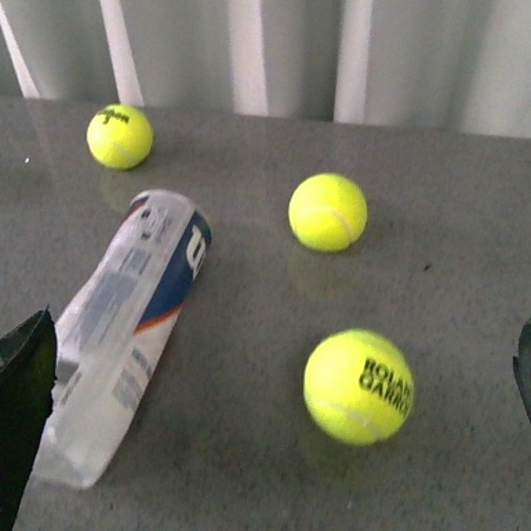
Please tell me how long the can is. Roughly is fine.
22 cm or so.
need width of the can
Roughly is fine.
About 7 cm, judging by the image.
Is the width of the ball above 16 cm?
no
